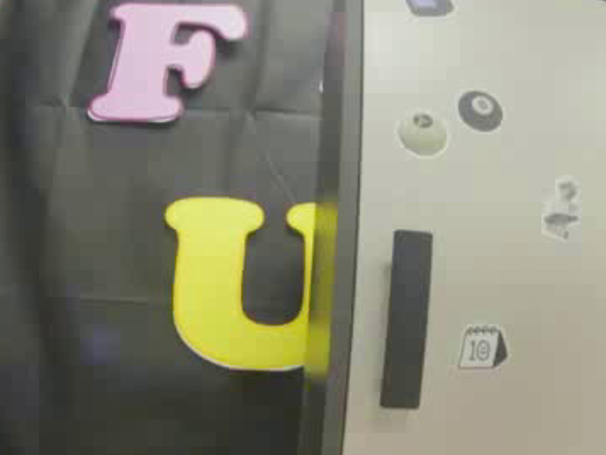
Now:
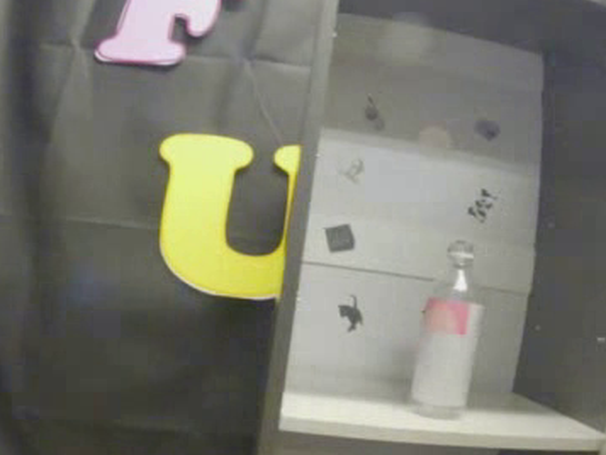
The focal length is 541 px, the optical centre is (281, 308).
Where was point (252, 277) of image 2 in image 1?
[273, 348]
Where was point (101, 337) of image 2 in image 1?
[121, 417]
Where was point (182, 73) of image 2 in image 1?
[181, 130]
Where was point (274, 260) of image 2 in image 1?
[295, 329]
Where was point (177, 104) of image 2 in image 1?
[179, 164]
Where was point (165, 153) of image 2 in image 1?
[171, 219]
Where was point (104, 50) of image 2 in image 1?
[96, 108]
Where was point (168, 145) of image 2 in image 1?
[174, 210]
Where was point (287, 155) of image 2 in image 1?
[301, 214]
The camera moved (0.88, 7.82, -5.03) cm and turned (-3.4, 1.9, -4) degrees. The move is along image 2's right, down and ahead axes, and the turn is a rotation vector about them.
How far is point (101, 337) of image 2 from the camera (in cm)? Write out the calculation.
Match in image 1: (121, 417)
Lens distortion: too large to triangulate
Estimated depth ≈ 91.3 cm
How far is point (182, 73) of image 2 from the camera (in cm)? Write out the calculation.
Match in image 1: (181, 130)
Lens distortion: too large to triangulate
Estimated depth ≈ 93.5 cm
